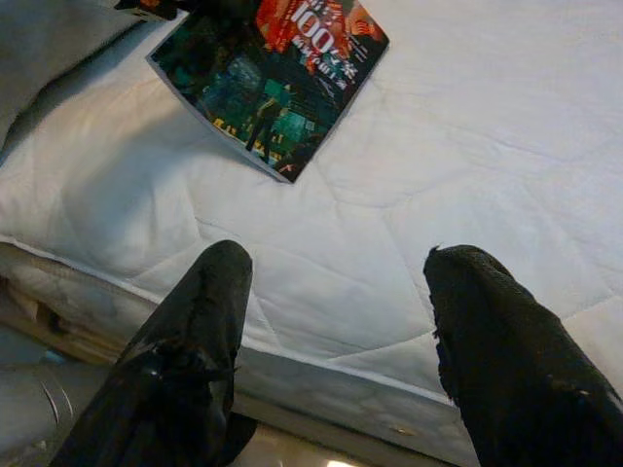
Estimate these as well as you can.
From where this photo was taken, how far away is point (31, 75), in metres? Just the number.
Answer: 0.381
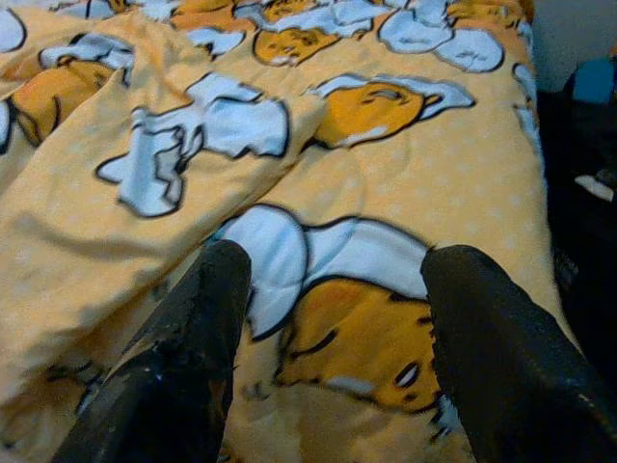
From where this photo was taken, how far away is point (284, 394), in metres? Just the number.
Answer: 0.370
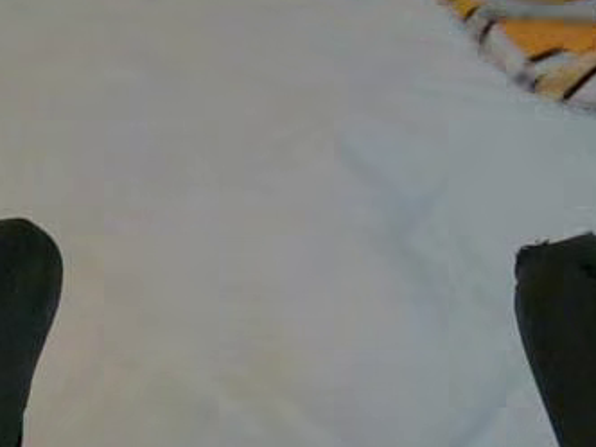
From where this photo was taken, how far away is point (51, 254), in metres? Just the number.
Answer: 0.101
